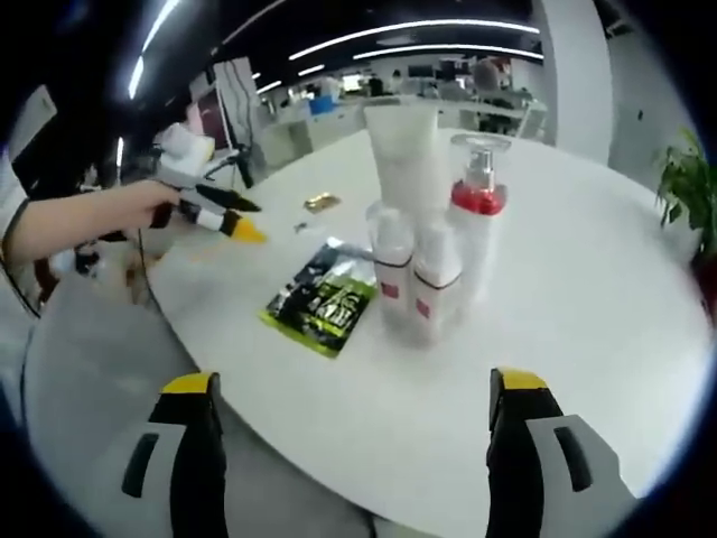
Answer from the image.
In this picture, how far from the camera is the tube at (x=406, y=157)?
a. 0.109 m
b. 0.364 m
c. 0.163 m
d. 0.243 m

c. 0.163 m

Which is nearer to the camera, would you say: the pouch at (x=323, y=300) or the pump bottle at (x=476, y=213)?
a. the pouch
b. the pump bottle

b. the pump bottle

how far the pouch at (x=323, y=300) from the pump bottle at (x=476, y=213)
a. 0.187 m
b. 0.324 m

a. 0.187 m

